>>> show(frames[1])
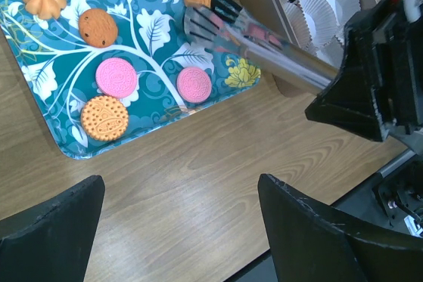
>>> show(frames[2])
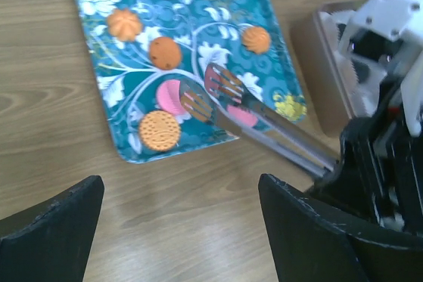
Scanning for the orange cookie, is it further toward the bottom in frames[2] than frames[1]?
Yes.
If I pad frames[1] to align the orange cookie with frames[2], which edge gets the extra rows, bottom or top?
Top.
